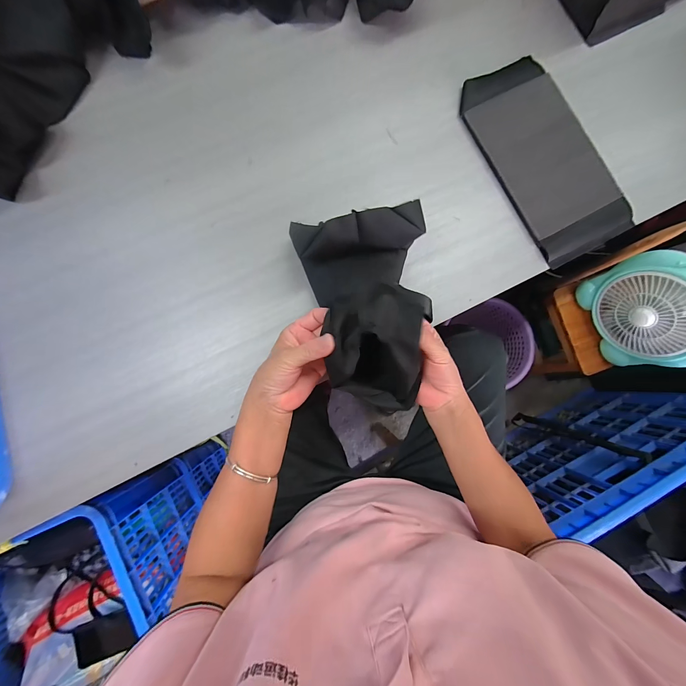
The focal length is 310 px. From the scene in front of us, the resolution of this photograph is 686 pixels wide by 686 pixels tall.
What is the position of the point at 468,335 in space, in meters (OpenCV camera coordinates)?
(0.218, -0.013, 0.539)

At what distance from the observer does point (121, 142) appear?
1.415 feet

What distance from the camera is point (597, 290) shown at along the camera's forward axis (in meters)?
0.71

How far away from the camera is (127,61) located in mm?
434

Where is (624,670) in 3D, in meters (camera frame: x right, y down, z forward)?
(0.165, 0.192, 0.182)

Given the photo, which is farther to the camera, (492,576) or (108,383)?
(108,383)

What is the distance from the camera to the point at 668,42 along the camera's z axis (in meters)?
0.49

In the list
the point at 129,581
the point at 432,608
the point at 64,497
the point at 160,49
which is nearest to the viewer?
the point at 432,608

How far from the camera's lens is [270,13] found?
0.45m

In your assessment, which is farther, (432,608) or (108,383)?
(108,383)

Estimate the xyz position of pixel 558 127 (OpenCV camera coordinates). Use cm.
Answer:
(31.2, -31.2, 44.8)

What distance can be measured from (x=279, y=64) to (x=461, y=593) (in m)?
0.65

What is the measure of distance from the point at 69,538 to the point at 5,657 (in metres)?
0.24

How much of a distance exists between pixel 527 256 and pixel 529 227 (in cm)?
4.1

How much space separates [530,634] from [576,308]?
0.76 m

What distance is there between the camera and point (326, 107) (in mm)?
441

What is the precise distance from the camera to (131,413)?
0.40 m

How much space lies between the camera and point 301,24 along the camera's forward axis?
1.480 feet

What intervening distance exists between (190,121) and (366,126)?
250mm

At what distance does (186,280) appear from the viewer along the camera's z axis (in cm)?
42.1

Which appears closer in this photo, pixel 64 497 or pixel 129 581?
pixel 64 497

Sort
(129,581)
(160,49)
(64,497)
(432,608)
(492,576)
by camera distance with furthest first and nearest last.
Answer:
(129,581) > (160,49) > (64,497) > (492,576) > (432,608)

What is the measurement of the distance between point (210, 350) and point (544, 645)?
41.2 centimetres
